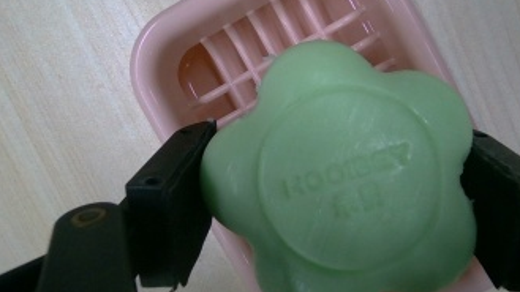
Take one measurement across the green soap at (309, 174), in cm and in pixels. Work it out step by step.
Actual size ≈ 5.7 cm
Edge pixels: (201, 178), (462, 169)
Size in pixels = √((462 − 201)² + (178 − 169)²) = 261 px
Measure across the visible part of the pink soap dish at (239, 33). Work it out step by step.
Actual size ≈ 7.9 cm
Edge pixels: (133, 55), (409, 0)
Size in pixels = √((409 − 133)² + (55 − 0)²) = 281 px
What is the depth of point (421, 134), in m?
0.068
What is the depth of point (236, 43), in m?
0.108
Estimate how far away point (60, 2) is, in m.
0.131
